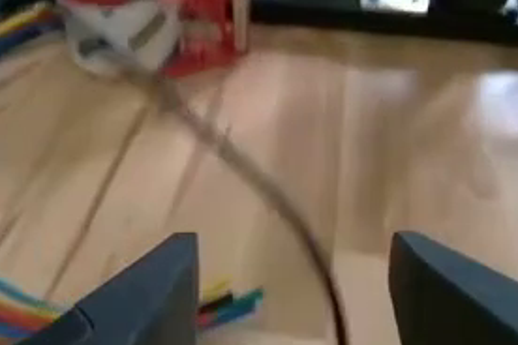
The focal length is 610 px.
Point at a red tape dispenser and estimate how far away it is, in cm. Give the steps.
Location: (162, 6)
Edge pixels: (63, 13), (247, 18)
Apparent size = √((247 - 63)² + (18 - 13)²) = 184 px
Real size ≈ 12.5 cm
Depth = focal length · real size / apparent size = 610 · 12.5 / 184 = 41.4 cm
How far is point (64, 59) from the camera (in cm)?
44.7
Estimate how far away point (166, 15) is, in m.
0.409
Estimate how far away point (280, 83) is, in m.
0.419
